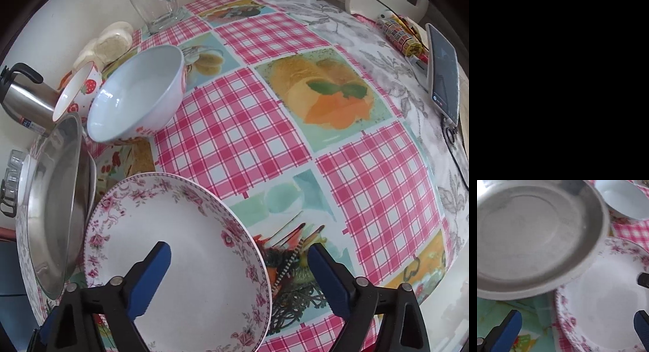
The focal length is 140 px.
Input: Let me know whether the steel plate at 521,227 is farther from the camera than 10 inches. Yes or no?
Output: No.
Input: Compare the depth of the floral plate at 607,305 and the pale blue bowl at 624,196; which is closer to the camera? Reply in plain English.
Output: That would be the floral plate.
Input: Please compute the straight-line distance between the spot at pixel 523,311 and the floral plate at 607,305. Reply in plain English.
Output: About 4 inches apart.
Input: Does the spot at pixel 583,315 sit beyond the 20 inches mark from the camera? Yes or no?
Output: No.
